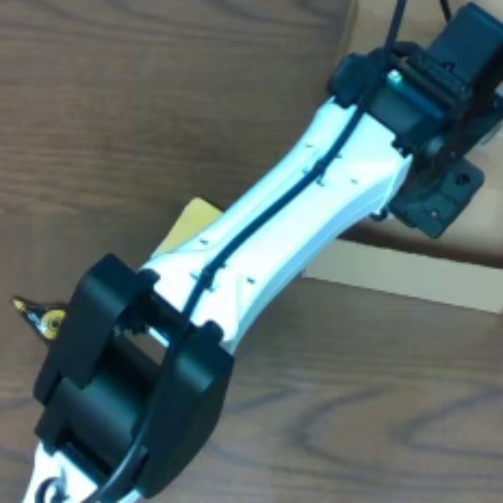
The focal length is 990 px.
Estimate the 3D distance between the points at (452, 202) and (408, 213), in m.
0.04
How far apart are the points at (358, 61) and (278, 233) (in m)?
0.15
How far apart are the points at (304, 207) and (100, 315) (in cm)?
13.0
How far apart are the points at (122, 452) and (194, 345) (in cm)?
8.5
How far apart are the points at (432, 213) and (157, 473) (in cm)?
34.3
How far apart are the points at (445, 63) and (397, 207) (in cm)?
14.9
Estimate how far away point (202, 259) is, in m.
0.53
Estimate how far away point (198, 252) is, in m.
0.53
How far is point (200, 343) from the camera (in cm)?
50.5
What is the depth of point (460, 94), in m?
0.66
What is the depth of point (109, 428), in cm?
54.6
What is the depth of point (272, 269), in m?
0.54
